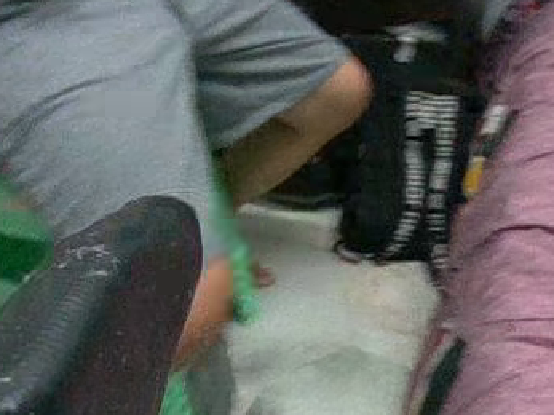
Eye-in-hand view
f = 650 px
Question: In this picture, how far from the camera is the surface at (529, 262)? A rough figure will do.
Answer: 24 inches

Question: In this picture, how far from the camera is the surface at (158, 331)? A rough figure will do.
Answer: 3 inches

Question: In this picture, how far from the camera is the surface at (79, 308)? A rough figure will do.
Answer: 3 inches

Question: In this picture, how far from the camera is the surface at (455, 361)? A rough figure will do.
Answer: 23 inches

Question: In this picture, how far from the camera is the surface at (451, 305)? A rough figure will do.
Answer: 28 inches

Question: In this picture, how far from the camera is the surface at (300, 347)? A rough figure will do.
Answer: 45 inches

